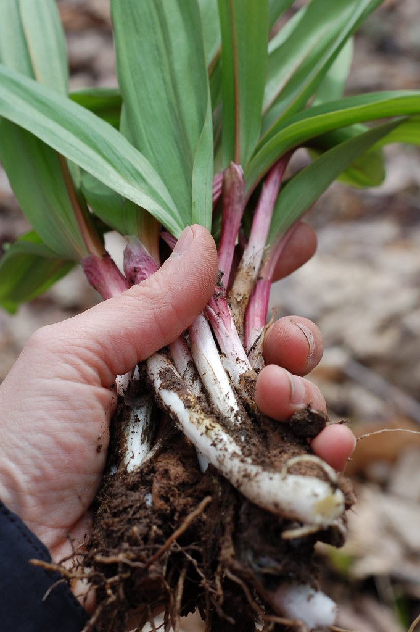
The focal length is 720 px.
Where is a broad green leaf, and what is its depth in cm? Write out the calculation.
Position in the image: (321, 178)
Edge pixels: (267, 240), (399, 119)
Apparent size = √((399 − 267)² + (240 − 119)²) = 179 px
True size ≈ 9.0 cm
Depth = focal length × true size / apparent size = 720 × 9.0 / 179 = 36.2 cm
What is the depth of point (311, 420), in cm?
28.2
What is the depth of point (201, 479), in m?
0.29
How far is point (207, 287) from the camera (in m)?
0.31
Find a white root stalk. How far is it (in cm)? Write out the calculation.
Position in the image: (241, 467)
Edge pixels: (147, 366), (330, 524)
Apparent size = √((330 − 147)² + (524 − 366)²) = 242 px
True size ≈ 8.9 cm
Depth = focal length × true size / apparent size = 720 × 8.9 / 242 = 26.5 cm
